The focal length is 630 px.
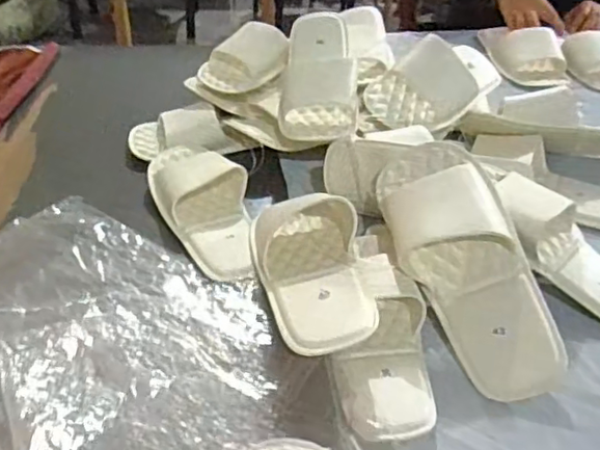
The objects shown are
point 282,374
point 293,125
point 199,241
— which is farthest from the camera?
point 293,125

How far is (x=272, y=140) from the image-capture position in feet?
2.59

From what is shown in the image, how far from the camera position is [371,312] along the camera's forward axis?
54.3 cm

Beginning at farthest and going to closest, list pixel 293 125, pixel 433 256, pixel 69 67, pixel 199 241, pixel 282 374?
1. pixel 69 67
2. pixel 293 125
3. pixel 199 241
4. pixel 433 256
5. pixel 282 374

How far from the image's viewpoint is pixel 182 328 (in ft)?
1.96

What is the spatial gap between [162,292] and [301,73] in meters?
0.33

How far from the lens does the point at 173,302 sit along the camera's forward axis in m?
0.61

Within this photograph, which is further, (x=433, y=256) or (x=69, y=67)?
(x=69, y=67)

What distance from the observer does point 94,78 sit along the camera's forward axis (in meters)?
1.01

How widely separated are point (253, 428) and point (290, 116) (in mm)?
391

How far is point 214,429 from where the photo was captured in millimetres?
523

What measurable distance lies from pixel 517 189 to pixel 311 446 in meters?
0.34

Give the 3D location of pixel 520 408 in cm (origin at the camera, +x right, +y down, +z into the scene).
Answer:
(18.7, 15.7, 54.6)

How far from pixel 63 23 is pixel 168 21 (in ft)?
1.59

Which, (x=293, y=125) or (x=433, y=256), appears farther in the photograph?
(x=293, y=125)

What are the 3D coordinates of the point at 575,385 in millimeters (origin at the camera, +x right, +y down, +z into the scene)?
(243, 142, 571)

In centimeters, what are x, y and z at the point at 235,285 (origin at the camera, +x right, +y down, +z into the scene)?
(-6.7, 6.2, 63.5)

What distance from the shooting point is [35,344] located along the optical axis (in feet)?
1.78

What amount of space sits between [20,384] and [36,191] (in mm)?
338

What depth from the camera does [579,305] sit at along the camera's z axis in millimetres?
625

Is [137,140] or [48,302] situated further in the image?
[137,140]

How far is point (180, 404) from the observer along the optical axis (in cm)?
53.2

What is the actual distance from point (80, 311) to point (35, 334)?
0.06m
